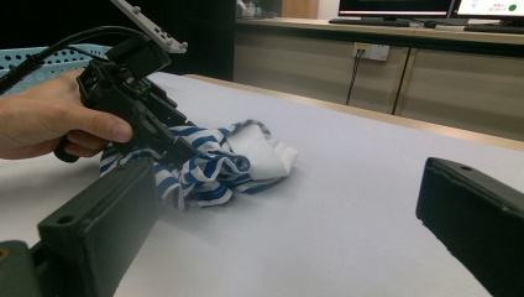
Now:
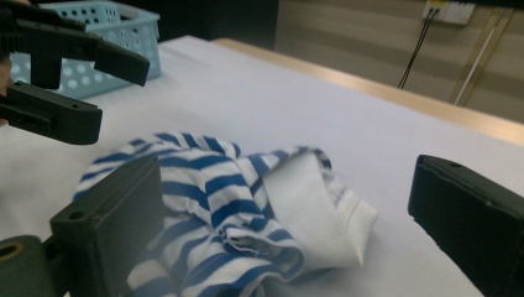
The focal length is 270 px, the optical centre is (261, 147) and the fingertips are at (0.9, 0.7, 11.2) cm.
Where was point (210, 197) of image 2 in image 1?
[198, 148]
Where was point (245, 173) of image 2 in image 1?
[215, 135]
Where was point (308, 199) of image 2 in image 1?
[255, 145]
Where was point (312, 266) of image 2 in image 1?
[258, 179]
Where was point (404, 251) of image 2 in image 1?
[319, 177]
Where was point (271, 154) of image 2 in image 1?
[231, 125]
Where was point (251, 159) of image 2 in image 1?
[219, 129]
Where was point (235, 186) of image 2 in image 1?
[210, 142]
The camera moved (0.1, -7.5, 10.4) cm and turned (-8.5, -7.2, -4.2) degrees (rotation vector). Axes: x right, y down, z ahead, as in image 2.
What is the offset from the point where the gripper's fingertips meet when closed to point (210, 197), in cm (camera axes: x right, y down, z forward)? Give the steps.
Match in image 1: (198, 148)
Lens distortion: small
With the camera's turn undone = (198, 148) rotated by (8.5, 7.2, 4.2) degrees = (234, 105)
Parallax in y = 105 - 197 = -92 px
Pixels from centre = 105 - 147 = -42 px
Depth = (focal length · move down - pixels from centre · move ahead) / parallax = (270 · (-7.5) - (-42) · 10.4) / (-92) = (-2025 - (-436.8)) / (-92) = -1588.2 / (-92) = 17.3 cm
Right of the camera = (x - centre x) · depth / focal length = (210 - 261) · 17.3 / 270 = -3.3 cm
Down from the camera = (y - centre y) · depth / focal length = (197 - 147) · 17.3 / 270 = 3.2 cm
Offset = (right, down, depth) - fingertips = (-3.3, 3.2, 17.3) - (0.9, 0.7, 11.2) = (-4.2, 2.5, 6.1) cm
Would closing now pinch that exact spot? no
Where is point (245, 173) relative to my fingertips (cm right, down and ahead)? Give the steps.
Match in image 1: (215, 135)
Lens distortion: small
With the camera's turn undone = (215, 135) rotated by (8.5, 7.2, 4.2) degrees = (251, 93)
Parallax in y = 93 - 173 = -80 px
Pixels from centre = 93 - 147 = -54 px
Depth = (focal length · move down - pixels from centre · move ahead) / parallax = (270 · (-7.5) - (-54) · 10.4) / (-80) = (-2025 - (-561.6)) / (-80) = -1463.4 / (-80) = 18.3 cm
Right of the camera = (x - centre x) · depth / focal length = (245 - 261) · 18.3 / 270 = -1.1 cm
Down from the camera = (y - centre y) · depth / focal length = (173 - 147) · 18.3 / 270 = 1.8 cm
Offset = (right, down, depth) - fingertips = (-1.1, 1.8, 18.3) - (0.9, 0.7, 11.2) = (-2.0, 1.1, 7.1) cm
Would closing now pinch that exact spot? no
